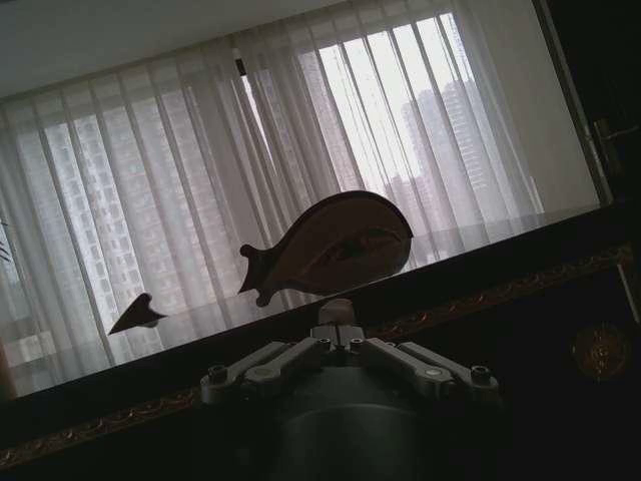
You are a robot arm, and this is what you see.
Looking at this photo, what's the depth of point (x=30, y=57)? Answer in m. Around 1.97 m
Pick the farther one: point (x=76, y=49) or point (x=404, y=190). Point (x=404, y=190)
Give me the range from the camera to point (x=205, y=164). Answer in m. Around 2.45 m
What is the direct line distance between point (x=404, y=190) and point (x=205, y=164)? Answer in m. Around 1.27 m
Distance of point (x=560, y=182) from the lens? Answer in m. Around 1.86 m
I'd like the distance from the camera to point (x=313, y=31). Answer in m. Around 2.54 m
